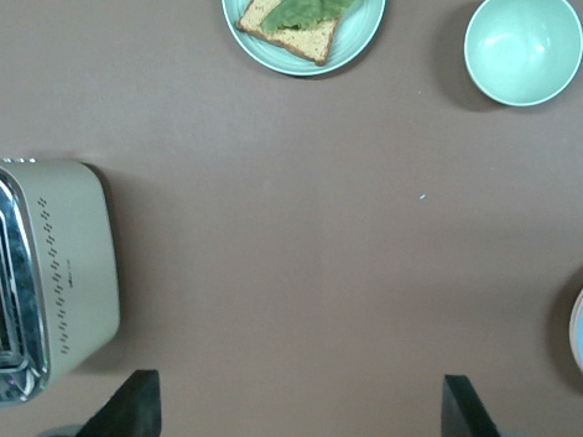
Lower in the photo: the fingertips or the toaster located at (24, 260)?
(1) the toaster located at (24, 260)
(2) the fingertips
(2) the fingertips

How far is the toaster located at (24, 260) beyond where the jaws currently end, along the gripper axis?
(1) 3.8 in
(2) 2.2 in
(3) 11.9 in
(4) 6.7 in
(3) 11.9 in

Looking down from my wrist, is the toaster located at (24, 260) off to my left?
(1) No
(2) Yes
(2) Yes

